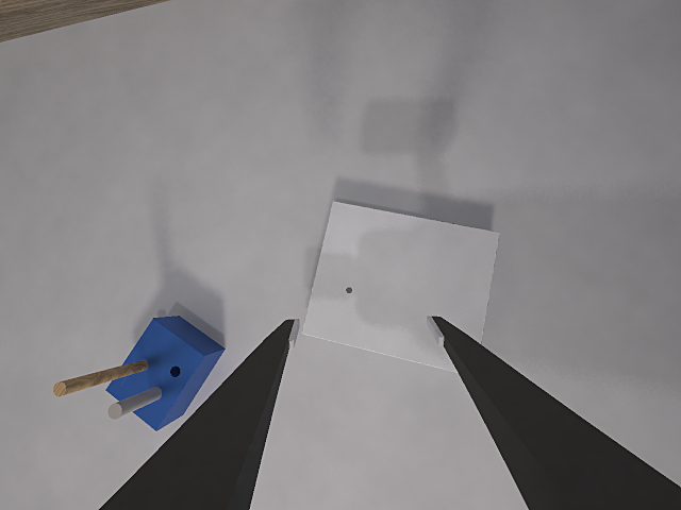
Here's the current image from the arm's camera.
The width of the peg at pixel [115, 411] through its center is 1cm.
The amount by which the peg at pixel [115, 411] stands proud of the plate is 3cm.
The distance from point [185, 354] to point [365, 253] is 15cm.
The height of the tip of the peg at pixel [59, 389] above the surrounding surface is 6cm.
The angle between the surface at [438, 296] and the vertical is 90 degrees.
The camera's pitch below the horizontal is 80 degrees.
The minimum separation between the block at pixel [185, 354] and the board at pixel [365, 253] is 7cm.
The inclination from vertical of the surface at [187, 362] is 90 degrees.
